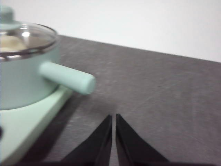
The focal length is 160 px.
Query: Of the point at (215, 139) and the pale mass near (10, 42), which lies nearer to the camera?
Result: Going with the pale mass near (10, 42).
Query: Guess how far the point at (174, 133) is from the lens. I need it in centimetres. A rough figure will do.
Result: Approximately 31 cm.
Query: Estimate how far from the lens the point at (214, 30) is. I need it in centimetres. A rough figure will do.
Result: 61 cm, roughly.
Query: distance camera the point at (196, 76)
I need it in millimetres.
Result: Estimated at 536 mm.
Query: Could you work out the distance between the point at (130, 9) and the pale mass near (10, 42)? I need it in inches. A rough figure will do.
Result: Close to 20 in.
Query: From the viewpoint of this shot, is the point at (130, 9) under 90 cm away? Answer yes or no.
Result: yes
